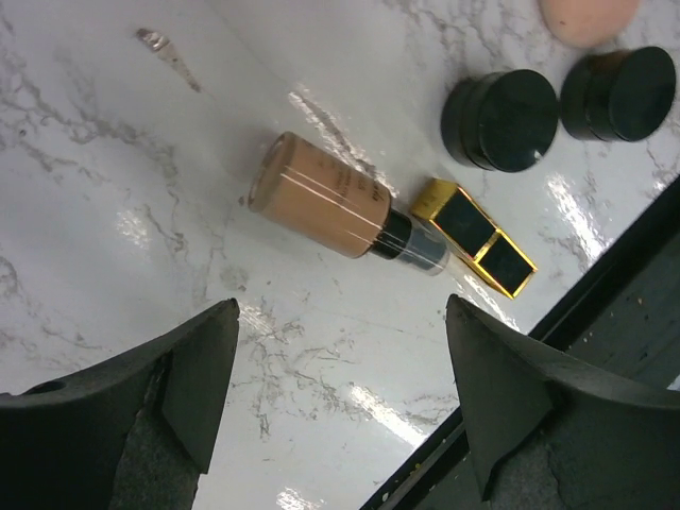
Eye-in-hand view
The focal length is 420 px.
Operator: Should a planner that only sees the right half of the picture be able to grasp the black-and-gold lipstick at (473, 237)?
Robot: yes
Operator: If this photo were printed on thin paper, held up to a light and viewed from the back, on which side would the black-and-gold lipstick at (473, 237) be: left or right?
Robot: left
